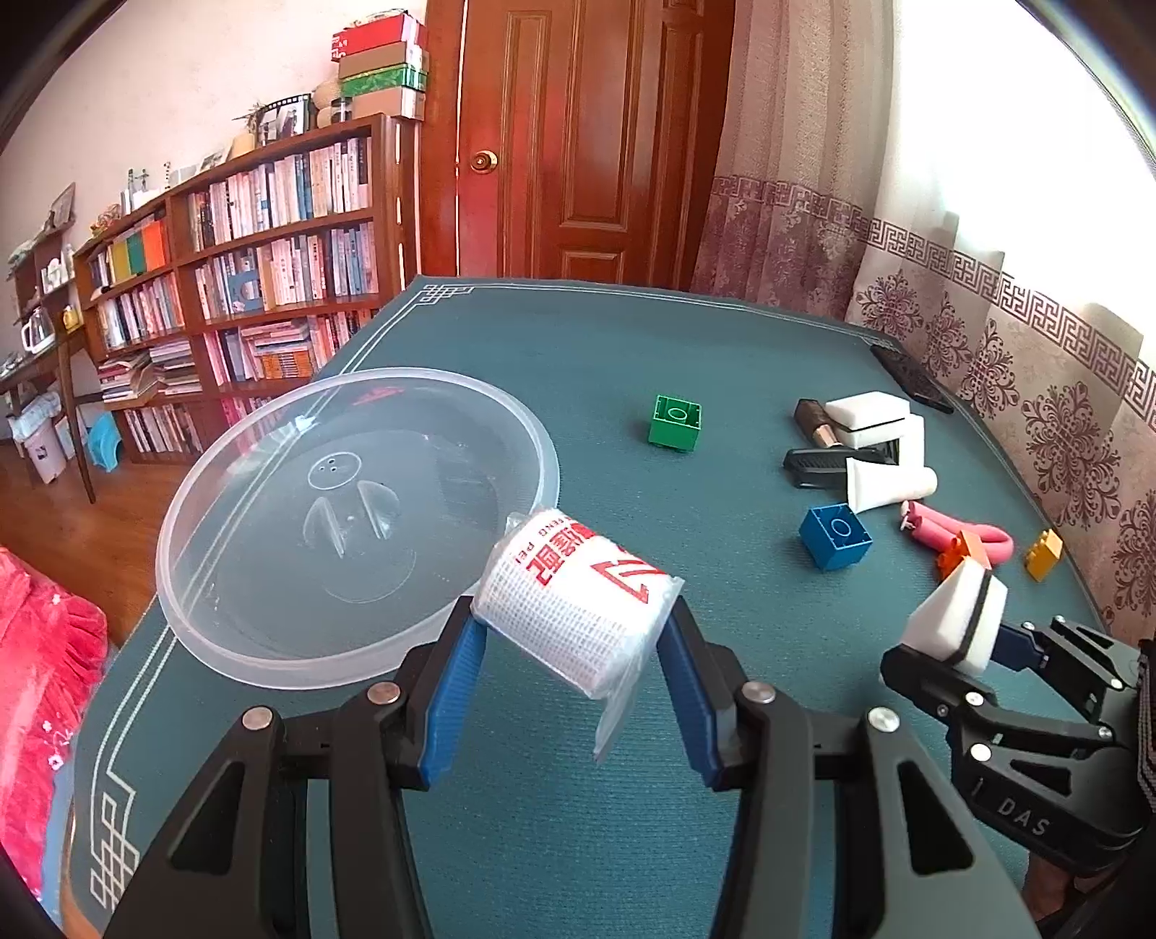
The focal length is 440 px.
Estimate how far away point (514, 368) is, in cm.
36.4
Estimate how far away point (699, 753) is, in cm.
7.1
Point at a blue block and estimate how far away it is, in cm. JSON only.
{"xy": [837, 539], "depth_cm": 21.2}
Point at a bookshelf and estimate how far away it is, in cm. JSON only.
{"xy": [387, 154], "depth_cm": 77.7}
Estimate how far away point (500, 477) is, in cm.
24.9
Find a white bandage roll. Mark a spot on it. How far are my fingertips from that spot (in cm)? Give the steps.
Where the fingertips would meet: at (569, 609), depth ≈ 13.1 cm
White bandage roll: at (576, 601), depth ≈ 9.6 cm
Forward = object depth − fingertip depth = 9.6 − 13.1 = -3.5 cm
Right of the fingertips ≈ 0.2 cm
Down from the fingertips ≈ -1.1 cm
Straight-line distance = √(forward² + right² + down²) = √((-3.5)² + 0.2² + (-1.1)²) = 3.7 cm
